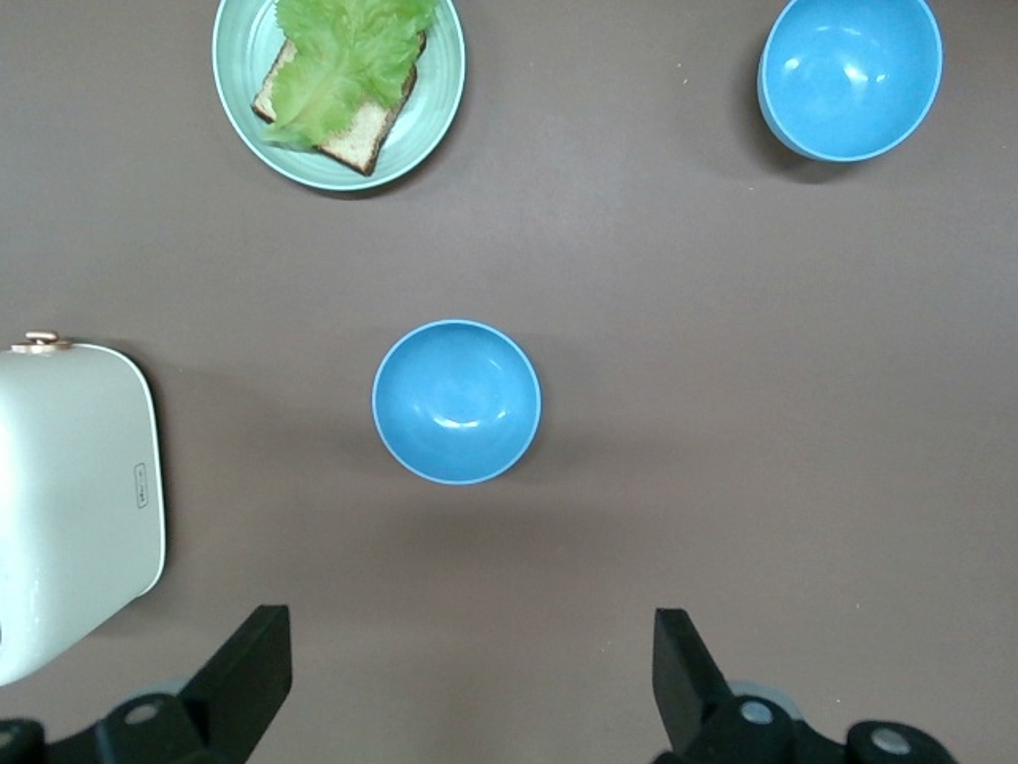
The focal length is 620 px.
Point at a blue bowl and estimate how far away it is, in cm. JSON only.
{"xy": [457, 403], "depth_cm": 53.8}
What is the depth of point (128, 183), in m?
0.516
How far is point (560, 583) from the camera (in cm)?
57.4
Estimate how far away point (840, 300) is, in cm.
53.0
